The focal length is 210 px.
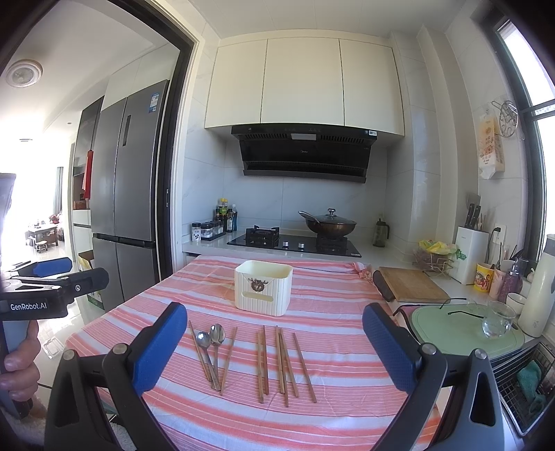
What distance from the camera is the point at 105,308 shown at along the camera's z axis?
1425mm

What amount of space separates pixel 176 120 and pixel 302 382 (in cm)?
125.7

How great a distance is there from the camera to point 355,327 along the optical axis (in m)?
0.538

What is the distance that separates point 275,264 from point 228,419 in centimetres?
50.7

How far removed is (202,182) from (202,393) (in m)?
1.245

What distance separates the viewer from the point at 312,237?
4.860ft

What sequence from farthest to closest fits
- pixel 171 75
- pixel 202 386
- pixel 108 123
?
pixel 108 123 > pixel 171 75 > pixel 202 386

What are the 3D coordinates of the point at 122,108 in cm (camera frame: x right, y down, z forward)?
(-110.9, -96.5, 103.6)

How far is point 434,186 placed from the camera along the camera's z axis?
898mm

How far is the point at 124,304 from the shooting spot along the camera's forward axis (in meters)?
0.547

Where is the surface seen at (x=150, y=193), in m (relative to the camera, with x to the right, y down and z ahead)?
(-0.722, -0.271, 1.075)

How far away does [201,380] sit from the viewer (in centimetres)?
33.1

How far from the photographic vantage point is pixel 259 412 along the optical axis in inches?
10.65

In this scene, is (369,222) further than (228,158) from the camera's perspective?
No

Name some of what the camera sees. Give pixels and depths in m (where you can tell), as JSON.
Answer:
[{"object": "wok", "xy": [328, 224], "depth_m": 1.143}, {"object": "cream utensil holder", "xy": [263, 287], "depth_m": 0.591}, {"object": "glass", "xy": [496, 323]}, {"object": "pink-and-white striped tablecloth", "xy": [333, 305], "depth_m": 0.665}, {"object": "green mat", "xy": [461, 326]}, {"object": "wooden cutting board", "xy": [411, 284], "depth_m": 0.643}]

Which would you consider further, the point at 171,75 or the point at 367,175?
the point at 367,175

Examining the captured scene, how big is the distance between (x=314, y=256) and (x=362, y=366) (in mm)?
688

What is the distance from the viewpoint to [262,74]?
106.1 centimetres
